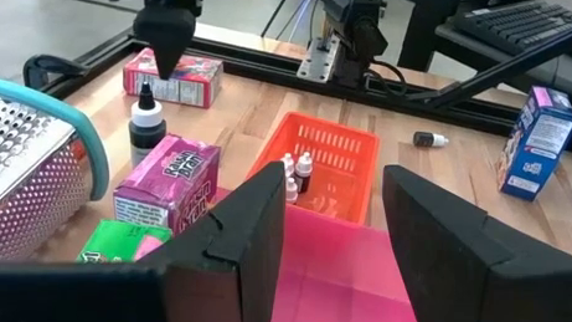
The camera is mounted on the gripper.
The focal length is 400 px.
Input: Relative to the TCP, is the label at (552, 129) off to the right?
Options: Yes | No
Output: Yes
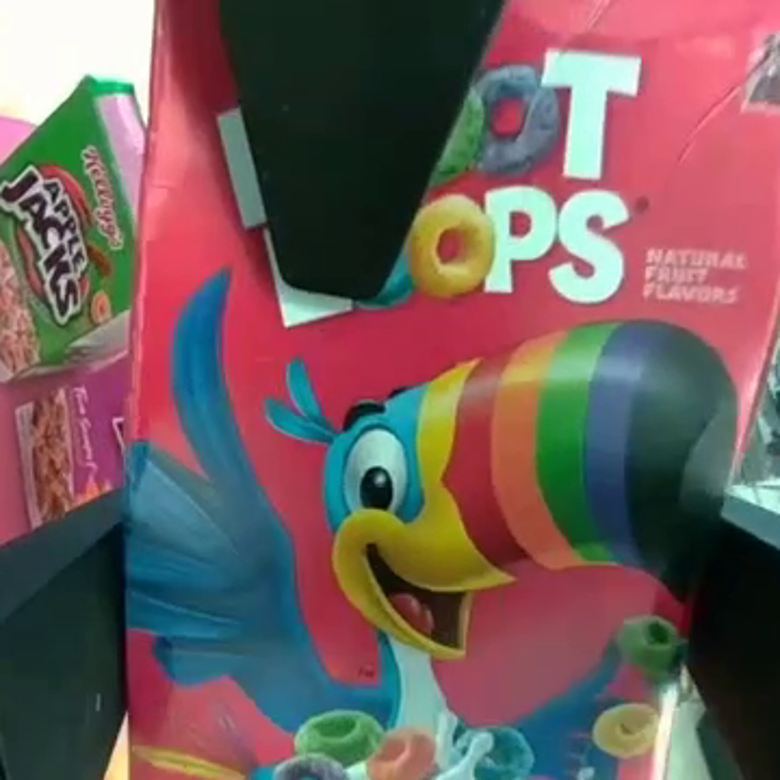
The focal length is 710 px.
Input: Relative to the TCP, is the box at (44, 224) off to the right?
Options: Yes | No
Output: No
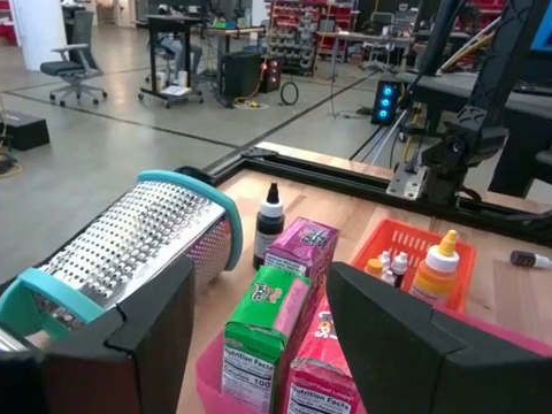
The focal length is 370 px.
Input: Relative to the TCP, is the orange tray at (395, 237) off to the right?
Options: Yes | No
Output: Yes
